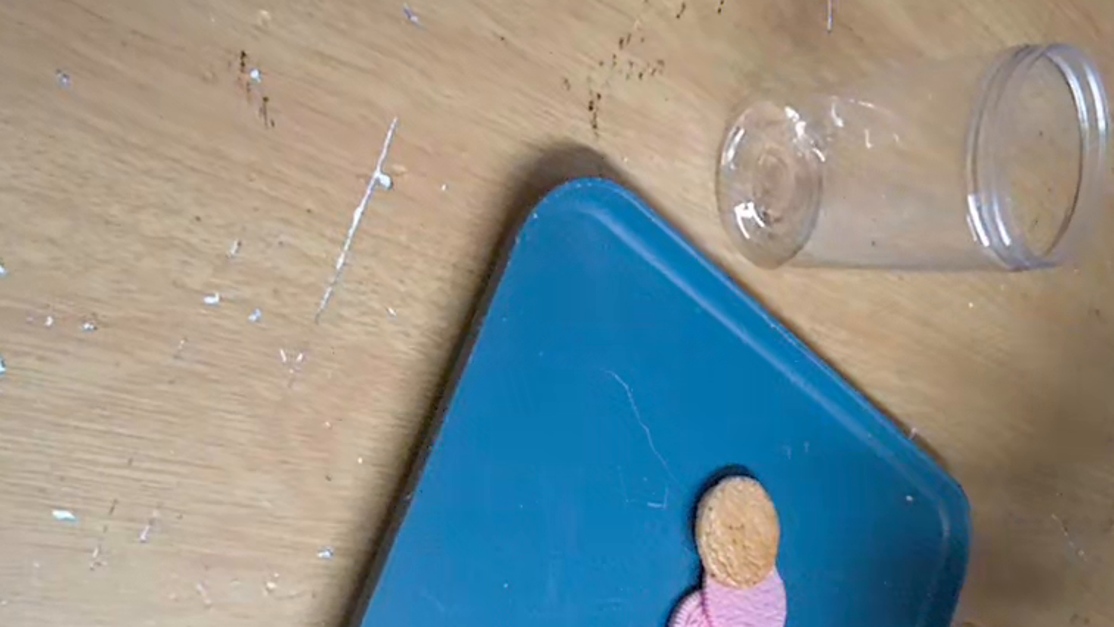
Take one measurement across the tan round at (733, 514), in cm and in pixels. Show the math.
True span ≈ 4.4 cm
Opposite edges: (725, 474), (748, 588)
Span in the image = sqrt((748 - 725)^2 + (588 - 474)^2) = 116 px
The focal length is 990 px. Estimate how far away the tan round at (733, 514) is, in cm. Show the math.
Distance = focal length * true span / span in the image = 990 * 4.4 / 116 = 37.6 cm
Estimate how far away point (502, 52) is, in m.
0.315
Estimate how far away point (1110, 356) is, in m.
0.607
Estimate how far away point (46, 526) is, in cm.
24.7
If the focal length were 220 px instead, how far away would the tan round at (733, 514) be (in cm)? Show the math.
Distance = focal length * true span / span in the image = 220 * 4.4 / 116 = 8.3 cm
